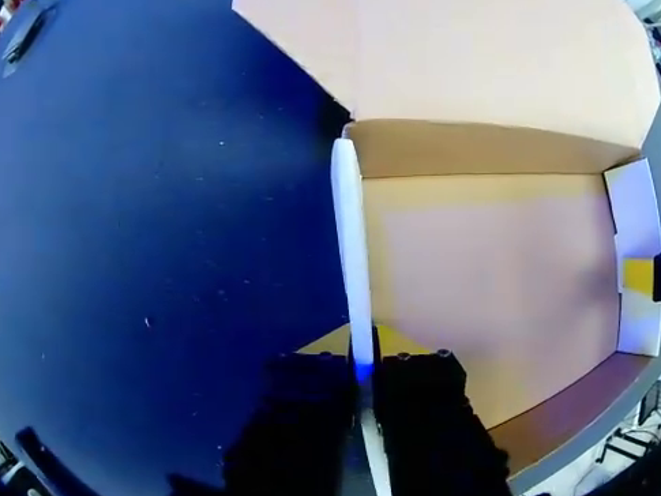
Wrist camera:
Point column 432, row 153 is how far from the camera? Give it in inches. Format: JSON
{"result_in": 3.7}
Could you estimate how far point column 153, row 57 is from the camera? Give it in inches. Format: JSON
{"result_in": 4.3}
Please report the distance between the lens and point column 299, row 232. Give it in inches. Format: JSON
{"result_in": 4.4}
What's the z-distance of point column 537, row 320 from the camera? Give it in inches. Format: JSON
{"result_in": 4.5}
